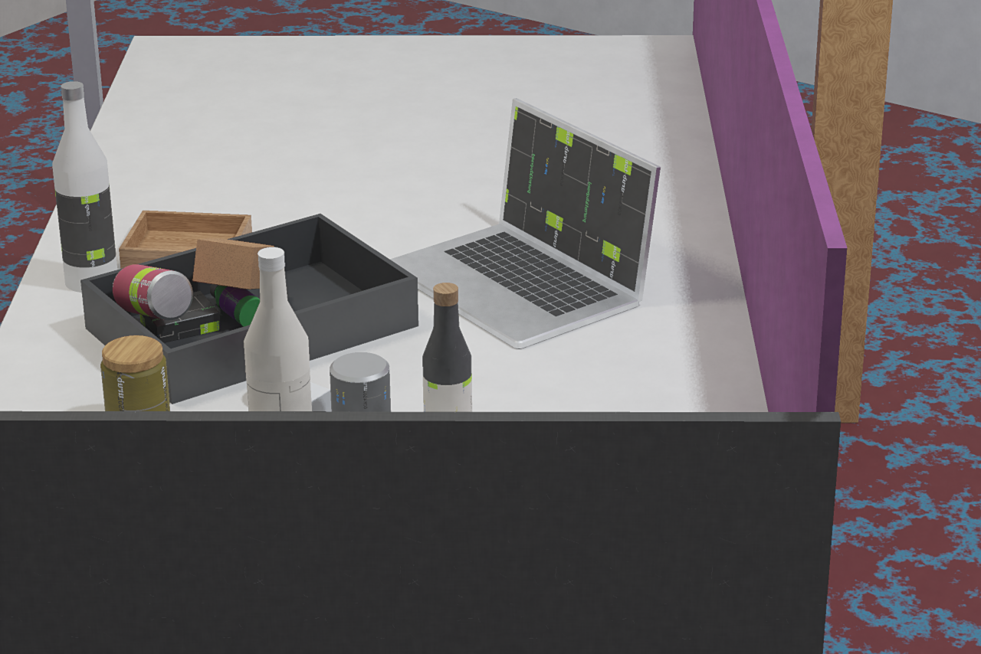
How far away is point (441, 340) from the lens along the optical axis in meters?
2.62

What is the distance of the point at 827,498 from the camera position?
2341mm

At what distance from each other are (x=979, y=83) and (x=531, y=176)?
269.7cm

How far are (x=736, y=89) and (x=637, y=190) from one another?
0.30 metres

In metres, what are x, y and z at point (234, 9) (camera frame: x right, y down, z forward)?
(-0.755, -0.938, 6.456)

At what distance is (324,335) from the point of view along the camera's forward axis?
2929 millimetres

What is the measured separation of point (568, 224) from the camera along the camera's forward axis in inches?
124.28

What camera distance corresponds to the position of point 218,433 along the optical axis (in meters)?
2.31

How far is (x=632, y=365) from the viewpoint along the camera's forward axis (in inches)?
114.72

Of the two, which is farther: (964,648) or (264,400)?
(964,648)

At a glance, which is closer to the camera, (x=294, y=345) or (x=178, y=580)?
(x=178, y=580)

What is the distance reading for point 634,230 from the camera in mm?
3041

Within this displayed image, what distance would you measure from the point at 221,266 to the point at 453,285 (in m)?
0.48

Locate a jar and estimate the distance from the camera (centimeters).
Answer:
(134, 375), 271.9 centimeters

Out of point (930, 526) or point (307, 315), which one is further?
point (930, 526)

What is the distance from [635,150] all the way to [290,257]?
2.259 feet

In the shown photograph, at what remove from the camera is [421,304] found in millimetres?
3078

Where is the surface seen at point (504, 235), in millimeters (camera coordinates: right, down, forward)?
(21, -136, 3249)
